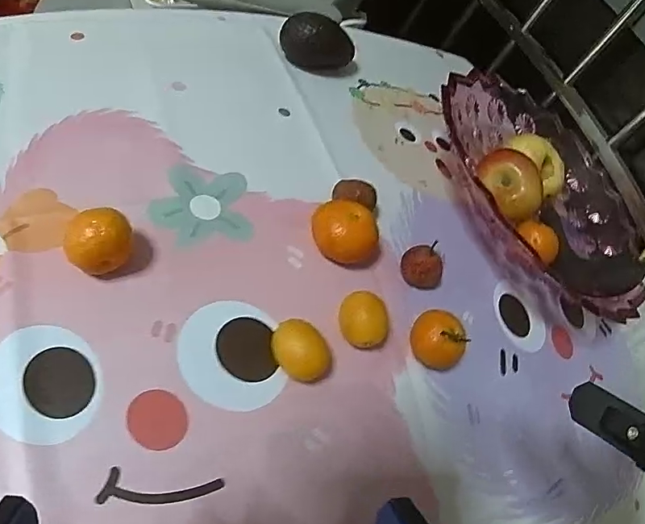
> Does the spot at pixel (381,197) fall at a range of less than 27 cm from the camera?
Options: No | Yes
No
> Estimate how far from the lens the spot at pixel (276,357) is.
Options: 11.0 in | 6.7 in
11.0 in
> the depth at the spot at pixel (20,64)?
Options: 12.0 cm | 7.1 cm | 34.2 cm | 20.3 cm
34.2 cm
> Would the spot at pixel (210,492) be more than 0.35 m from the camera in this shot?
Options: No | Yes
No
